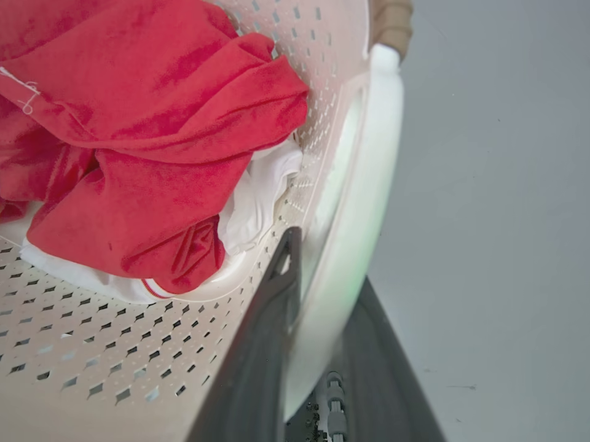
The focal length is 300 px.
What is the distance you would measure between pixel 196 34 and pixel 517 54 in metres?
0.420

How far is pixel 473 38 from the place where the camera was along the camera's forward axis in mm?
376

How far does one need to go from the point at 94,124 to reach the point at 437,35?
1.341 ft

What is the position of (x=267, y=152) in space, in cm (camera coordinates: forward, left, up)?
(18.4, 1.7, 4.2)

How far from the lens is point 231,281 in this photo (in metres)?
0.208

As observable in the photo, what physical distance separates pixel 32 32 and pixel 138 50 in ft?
0.206

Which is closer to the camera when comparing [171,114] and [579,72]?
[171,114]

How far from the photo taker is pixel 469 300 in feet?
1.135

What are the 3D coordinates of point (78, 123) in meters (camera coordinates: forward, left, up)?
(0.166, 0.117, 0.053)

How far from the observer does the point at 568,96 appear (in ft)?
1.242

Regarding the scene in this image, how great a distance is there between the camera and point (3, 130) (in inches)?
6.56

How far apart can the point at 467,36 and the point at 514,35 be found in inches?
2.50

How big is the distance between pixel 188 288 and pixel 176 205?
5.8 centimetres

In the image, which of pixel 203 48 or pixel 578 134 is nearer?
pixel 203 48

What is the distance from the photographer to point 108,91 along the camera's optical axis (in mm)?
170

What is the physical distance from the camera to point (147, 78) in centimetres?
17.2

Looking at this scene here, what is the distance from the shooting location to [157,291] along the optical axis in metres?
0.204

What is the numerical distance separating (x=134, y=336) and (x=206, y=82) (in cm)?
15.6

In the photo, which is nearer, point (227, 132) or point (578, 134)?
point (227, 132)

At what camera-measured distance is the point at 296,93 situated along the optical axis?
173mm

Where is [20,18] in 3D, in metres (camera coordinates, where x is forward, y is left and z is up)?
(0.169, 0.157, 0.116)
